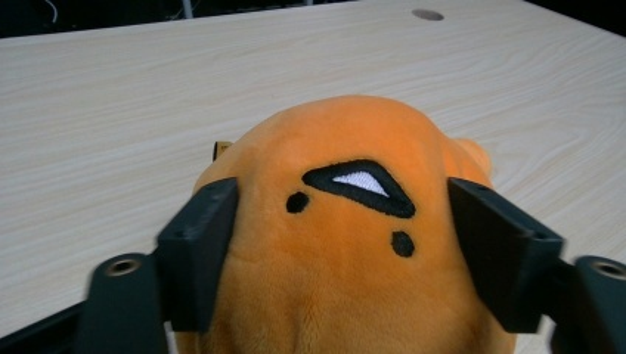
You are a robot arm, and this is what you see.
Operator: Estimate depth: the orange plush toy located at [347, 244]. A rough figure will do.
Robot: 0.08 m
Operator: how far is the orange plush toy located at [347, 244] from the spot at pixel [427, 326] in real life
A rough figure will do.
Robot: 0.03 m
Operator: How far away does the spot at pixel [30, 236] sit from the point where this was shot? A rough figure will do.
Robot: 0.18 m
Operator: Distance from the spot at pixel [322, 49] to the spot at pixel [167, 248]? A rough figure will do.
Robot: 0.36 m
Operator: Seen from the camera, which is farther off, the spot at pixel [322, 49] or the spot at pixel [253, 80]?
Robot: the spot at pixel [322, 49]
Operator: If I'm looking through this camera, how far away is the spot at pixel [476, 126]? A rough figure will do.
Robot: 0.29 m
